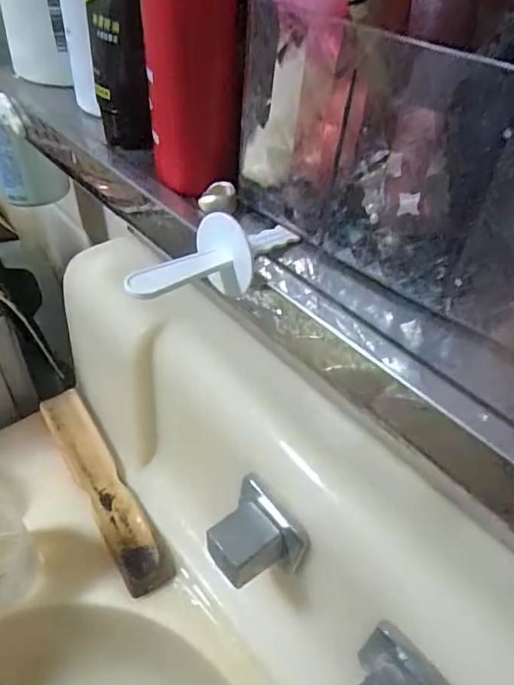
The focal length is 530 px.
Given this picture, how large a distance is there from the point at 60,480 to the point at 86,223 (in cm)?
29.1

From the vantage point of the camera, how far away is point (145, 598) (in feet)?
1.376

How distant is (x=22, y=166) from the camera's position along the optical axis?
467 millimetres

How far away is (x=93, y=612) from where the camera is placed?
0.419 m

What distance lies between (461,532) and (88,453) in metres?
0.332

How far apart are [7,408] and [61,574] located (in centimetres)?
16.1

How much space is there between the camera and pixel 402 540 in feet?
1.067

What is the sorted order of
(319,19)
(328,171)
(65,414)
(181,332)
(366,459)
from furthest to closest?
1. (65,414)
2. (181,332)
3. (366,459)
4. (328,171)
5. (319,19)

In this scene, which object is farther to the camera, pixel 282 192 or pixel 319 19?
pixel 282 192

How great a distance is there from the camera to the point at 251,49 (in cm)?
18.5

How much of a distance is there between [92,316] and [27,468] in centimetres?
16.0

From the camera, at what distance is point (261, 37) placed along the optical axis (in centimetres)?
18.2

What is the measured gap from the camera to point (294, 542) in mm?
327

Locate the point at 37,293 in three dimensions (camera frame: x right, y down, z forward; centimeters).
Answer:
(-31.9, -7.1, 76.1)

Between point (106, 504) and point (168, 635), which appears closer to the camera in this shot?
point (168, 635)

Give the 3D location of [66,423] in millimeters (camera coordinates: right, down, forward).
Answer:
(-186, 79, 506)

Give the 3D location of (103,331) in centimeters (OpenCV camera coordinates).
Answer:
(-14.1, -0.9, 48.1)

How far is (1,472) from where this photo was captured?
49.3cm

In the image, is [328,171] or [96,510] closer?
[328,171]

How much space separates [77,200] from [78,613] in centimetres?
40.8

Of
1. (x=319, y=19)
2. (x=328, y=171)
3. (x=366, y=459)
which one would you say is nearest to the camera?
(x=319, y=19)

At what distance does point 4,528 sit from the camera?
1.467 ft

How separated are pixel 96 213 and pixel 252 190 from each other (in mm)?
429
